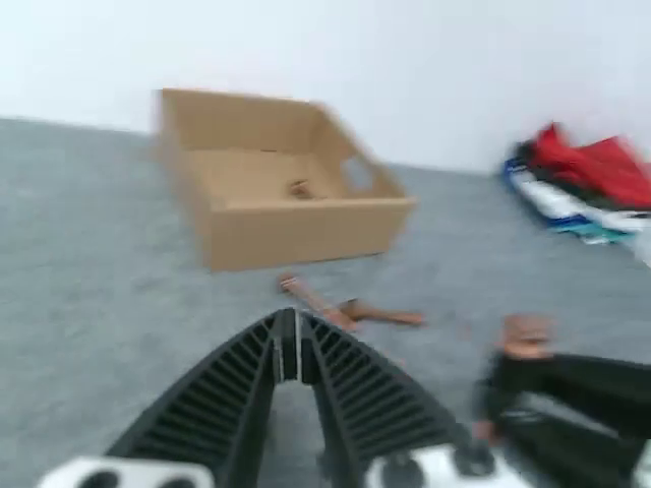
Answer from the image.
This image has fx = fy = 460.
Find the true width of the brown cardboard box. Give it in metres. Answer: The width of the brown cardboard box is 0.210 m.
the depth at the brown cardboard box? Give it in metres. Answer: The range from the camera to the brown cardboard box is 0.513 m.
